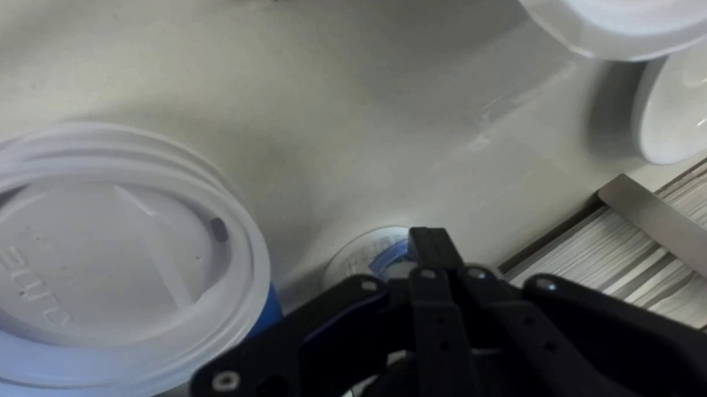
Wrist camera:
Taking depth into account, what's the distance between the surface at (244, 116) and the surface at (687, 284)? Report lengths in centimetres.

Just about 24 centimetres.

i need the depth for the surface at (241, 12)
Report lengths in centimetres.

I'd say 12 centimetres.

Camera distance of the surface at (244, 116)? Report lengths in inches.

Estimated at 5 inches.

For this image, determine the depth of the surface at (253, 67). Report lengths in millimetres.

129 millimetres, roughly.

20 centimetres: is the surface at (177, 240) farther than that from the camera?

Nope.

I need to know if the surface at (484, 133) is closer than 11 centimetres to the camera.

Nope.

